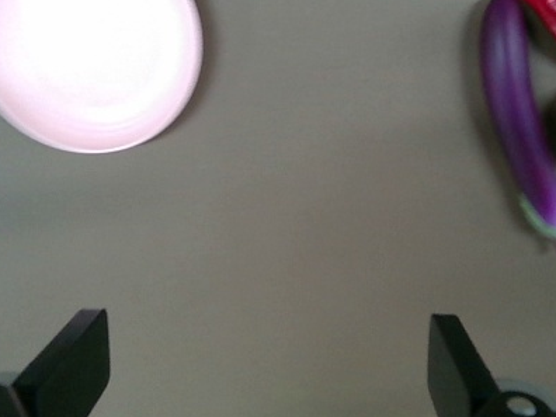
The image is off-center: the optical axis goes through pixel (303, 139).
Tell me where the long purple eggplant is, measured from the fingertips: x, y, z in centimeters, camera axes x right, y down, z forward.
(22.9, -0.1, 32.3)
